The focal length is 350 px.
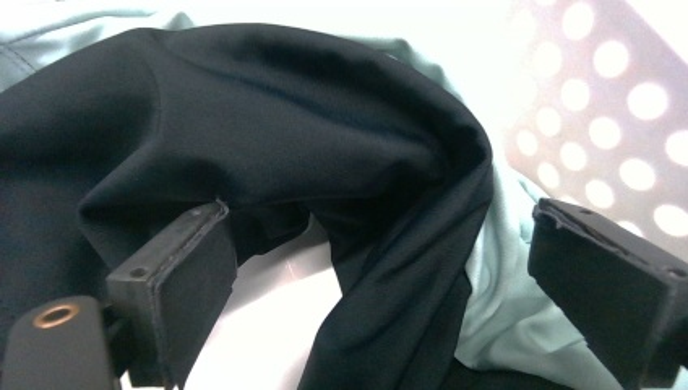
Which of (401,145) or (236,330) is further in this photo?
(236,330)

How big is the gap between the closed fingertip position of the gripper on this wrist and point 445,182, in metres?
0.025

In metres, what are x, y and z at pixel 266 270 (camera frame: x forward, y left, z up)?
(0.149, 0.033, -0.032)

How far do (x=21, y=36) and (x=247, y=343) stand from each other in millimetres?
123

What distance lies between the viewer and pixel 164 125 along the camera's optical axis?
7.3cm

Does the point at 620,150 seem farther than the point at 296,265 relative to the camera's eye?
No

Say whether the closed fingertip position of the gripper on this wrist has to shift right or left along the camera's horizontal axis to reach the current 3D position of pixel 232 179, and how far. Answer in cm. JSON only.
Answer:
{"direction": "left", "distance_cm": 3.4}

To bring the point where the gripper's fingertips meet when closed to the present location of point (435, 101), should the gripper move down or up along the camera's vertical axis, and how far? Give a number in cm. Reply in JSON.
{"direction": "up", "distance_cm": 3.1}

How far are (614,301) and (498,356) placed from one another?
37mm

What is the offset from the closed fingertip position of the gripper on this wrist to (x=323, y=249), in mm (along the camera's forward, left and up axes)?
(37, 19, -16)

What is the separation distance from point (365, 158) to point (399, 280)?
3.4 centimetres

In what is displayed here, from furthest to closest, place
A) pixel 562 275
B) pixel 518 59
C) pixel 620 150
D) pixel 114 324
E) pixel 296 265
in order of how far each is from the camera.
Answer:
pixel 296 265, pixel 518 59, pixel 620 150, pixel 562 275, pixel 114 324

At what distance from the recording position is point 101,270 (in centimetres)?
9.0

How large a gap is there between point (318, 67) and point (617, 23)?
7.9 cm

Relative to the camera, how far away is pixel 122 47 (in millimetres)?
78

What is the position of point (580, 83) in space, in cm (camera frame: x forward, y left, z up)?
(10.8, -7.2, 3.4)

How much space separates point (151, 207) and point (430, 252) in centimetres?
7.1

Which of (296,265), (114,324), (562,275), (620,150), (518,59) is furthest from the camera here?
(296,265)

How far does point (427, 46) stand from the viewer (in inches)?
3.66

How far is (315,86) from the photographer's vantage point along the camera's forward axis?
85 millimetres

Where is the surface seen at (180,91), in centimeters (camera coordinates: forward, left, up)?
(7.6, 3.5, 2.2)

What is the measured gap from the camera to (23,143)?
7.8 centimetres

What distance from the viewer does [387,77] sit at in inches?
3.38

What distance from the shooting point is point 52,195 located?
0.084 meters

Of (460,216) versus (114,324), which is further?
(460,216)

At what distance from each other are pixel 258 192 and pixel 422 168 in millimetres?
46

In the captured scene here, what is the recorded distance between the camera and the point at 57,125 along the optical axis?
78 mm
